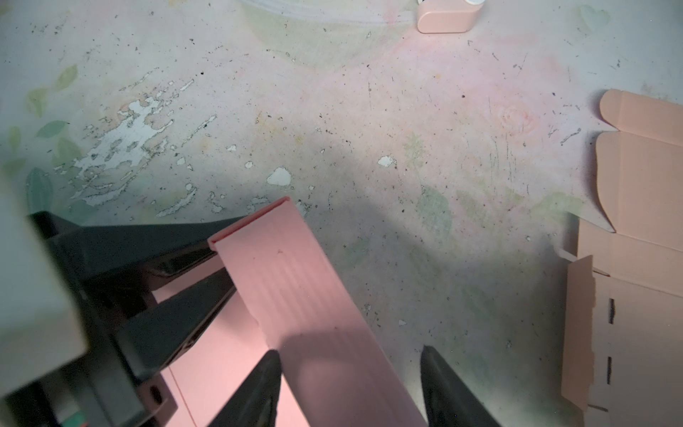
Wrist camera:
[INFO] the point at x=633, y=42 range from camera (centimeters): 26.6
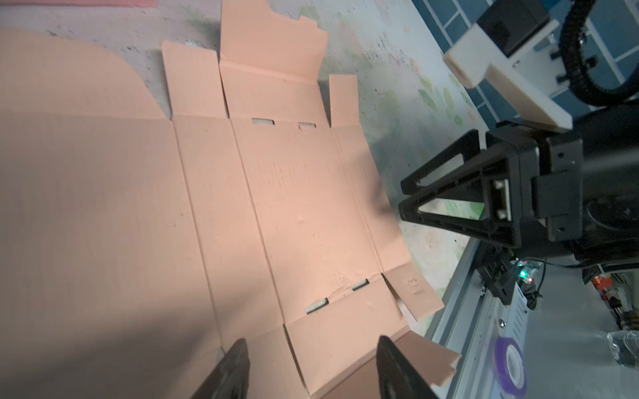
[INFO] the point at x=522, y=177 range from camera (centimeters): 13.9
